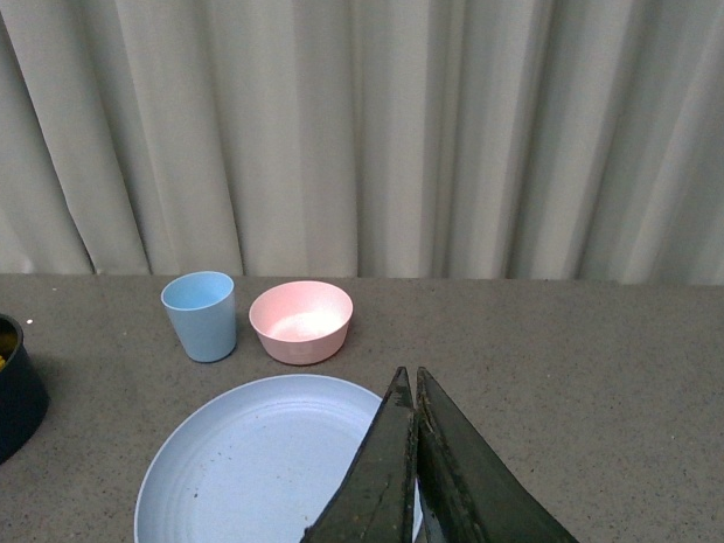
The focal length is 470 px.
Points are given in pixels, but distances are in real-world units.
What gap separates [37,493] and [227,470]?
0.161m

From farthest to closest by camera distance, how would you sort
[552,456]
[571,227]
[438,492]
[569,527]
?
[571,227] → [552,456] → [569,527] → [438,492]

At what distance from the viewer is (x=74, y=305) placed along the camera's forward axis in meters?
0.632

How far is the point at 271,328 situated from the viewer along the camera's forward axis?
0.566 meters

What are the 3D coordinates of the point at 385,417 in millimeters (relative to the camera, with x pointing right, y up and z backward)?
(4, -26, -82)

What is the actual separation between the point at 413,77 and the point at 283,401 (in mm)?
398

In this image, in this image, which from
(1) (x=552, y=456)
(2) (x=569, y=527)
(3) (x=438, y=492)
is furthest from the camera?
(1) (x=552, y=456)

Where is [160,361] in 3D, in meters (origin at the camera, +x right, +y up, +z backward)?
(-0.233, -0.104, -0.535)

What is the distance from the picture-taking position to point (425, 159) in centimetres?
60.6

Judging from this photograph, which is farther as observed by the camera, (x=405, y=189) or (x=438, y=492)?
(x=405, y=189)

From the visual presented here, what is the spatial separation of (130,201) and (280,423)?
0.420 meters

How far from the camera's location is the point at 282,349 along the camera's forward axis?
1.654 ft

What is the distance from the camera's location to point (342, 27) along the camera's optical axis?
53.4 centimetres

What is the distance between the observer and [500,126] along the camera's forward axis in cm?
58.9

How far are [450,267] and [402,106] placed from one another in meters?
0.262

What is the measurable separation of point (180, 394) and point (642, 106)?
0.654 m

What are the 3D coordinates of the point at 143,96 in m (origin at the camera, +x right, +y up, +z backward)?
(-0.260, 0.208, -0.549)

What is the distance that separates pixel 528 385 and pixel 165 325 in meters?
0.443

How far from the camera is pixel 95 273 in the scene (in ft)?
2.313

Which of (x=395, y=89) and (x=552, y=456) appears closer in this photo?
(x=552, y=456)

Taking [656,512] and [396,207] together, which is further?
[396,207]

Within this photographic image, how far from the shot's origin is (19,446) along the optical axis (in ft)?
1.410

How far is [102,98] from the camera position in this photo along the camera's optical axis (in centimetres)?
59.1
